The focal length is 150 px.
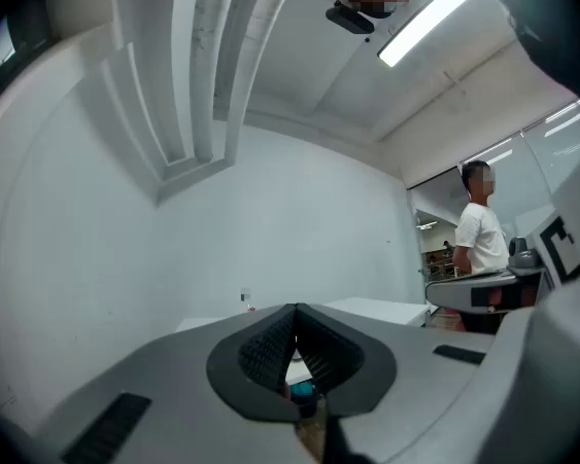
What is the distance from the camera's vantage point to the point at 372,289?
1414 millimetres

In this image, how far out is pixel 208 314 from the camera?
2.913 ft

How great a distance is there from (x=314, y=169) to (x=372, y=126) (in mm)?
2116

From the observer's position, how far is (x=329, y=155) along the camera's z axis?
1625 millimetres

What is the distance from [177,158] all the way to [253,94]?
1441 mm

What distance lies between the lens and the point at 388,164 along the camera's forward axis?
239.9 centimetres

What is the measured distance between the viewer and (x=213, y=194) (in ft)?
3.505

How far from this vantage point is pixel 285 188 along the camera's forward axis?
1.304 meters

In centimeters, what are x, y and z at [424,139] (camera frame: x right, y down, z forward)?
(233.8, -162.7, 192.7)

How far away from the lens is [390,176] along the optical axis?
2105 millimetres

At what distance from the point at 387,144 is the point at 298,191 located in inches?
106.75

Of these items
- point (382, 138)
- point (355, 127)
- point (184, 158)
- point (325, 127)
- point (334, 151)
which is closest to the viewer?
point (184, 158)

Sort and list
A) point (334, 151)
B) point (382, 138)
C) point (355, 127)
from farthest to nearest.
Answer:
1. point (382, 138)
2. point (355, 127)
3. point (334, 151)

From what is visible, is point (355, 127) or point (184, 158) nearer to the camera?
point (184, 158)

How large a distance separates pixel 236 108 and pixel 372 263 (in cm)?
174.4

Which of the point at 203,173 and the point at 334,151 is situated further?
the point at 334,151

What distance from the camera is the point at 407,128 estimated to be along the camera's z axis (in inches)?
83.85

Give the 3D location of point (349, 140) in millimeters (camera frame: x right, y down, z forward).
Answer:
(915, -1424, 2101)

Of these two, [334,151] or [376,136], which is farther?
[376,136]

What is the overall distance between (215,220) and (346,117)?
2.718 m

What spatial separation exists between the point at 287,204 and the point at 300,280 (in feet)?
2.043

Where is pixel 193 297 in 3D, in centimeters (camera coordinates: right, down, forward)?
(-63.0, 42.7, 87.8)

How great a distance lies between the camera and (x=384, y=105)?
6.361 feet
